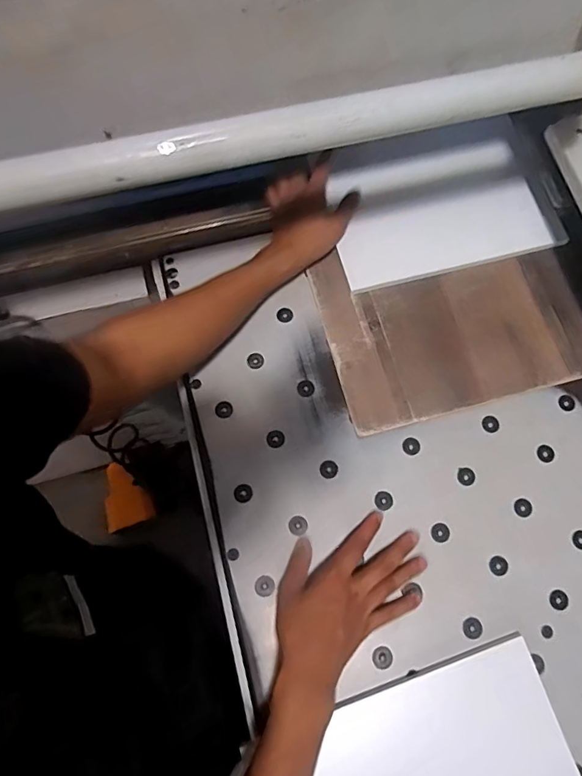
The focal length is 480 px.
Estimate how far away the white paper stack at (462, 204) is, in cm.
63.5
